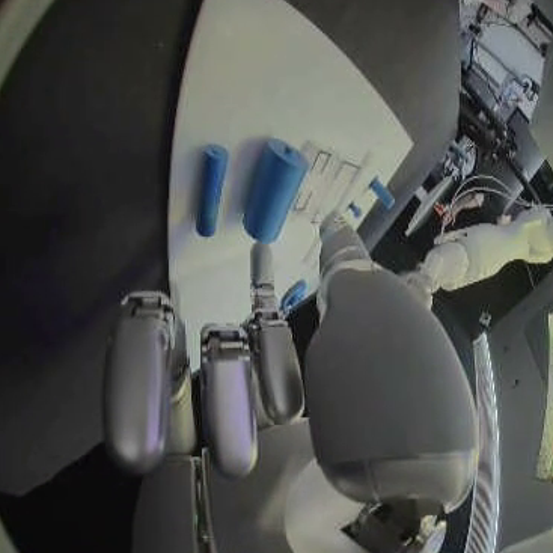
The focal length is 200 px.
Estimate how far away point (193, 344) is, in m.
0.25
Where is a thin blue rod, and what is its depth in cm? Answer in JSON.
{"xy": [211, 189], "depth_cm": 10.6}
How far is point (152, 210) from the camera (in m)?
0.10
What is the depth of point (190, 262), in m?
0.16
